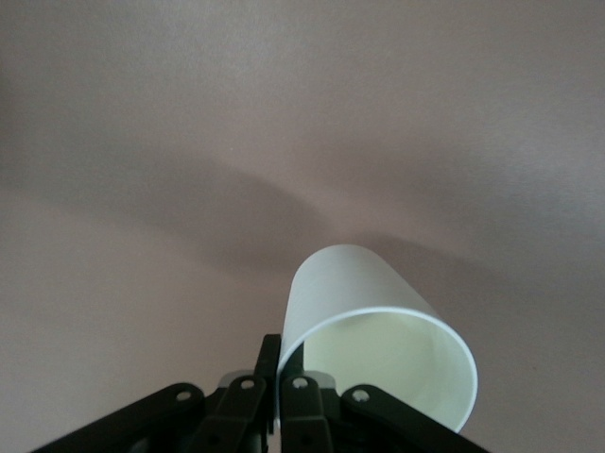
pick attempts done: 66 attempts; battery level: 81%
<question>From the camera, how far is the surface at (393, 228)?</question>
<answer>259 mm</answer>
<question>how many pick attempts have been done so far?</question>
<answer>66 attempts have been done so far.</answer>
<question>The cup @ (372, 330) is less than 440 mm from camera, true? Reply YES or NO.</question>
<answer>YES</answer>
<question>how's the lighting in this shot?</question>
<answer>it's fairly dim and soft, with blurry shadows falling across the plain surface.</answer>
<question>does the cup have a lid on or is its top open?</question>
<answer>open, no lid</answer>
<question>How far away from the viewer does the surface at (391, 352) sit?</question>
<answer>190 mm</answer>
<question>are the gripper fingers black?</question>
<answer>yes, the gripper fingers are black.</answer>
